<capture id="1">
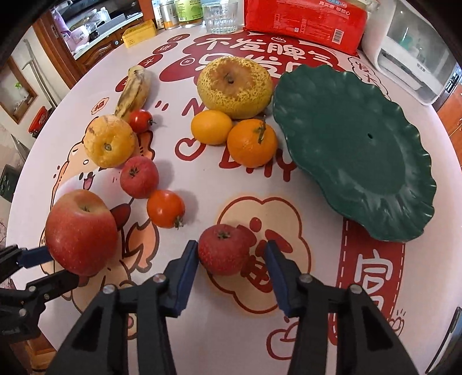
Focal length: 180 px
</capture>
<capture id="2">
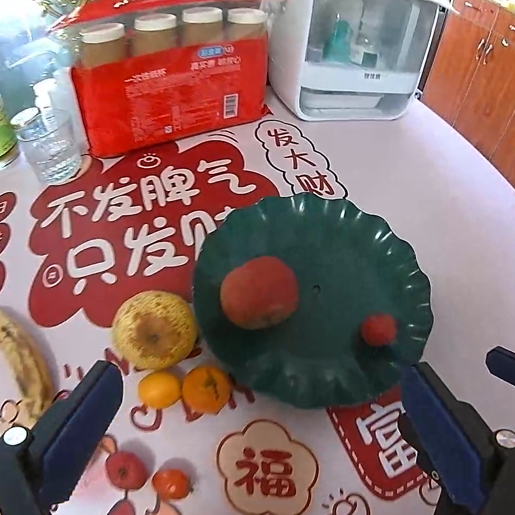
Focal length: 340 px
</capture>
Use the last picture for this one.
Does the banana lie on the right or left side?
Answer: Left
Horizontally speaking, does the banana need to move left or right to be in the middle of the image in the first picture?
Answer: Right
